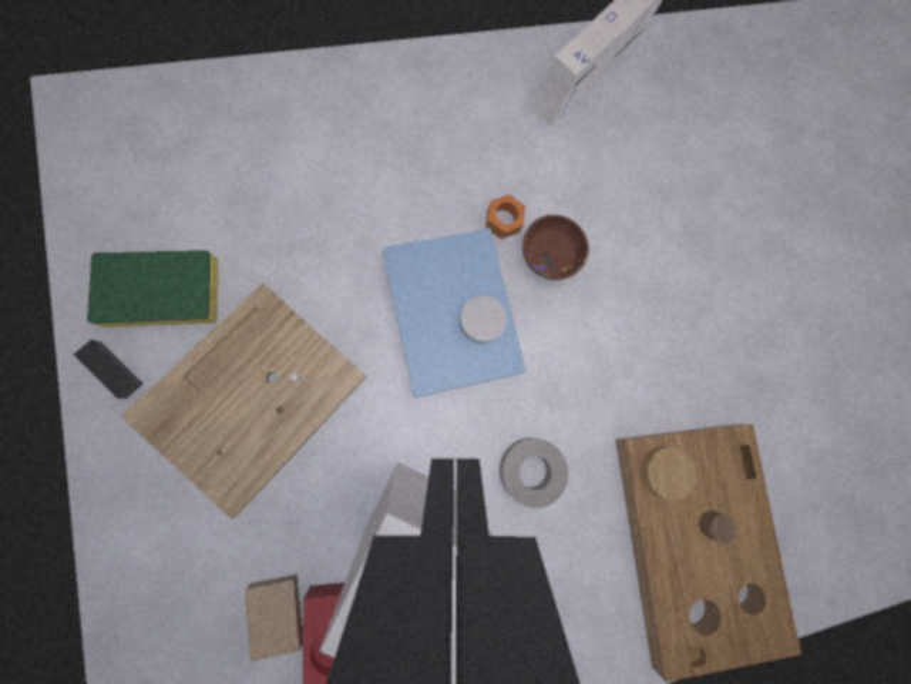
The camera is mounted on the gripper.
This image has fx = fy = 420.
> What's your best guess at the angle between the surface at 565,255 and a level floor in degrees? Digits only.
1
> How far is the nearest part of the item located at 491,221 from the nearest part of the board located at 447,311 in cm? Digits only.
0.6
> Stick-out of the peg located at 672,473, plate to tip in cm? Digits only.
1.4
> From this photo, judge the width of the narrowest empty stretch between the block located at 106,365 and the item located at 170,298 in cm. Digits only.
1.4
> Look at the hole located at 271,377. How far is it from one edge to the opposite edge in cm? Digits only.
1.1
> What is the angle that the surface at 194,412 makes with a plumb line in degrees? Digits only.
90
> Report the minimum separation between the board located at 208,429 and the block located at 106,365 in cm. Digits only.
1.3
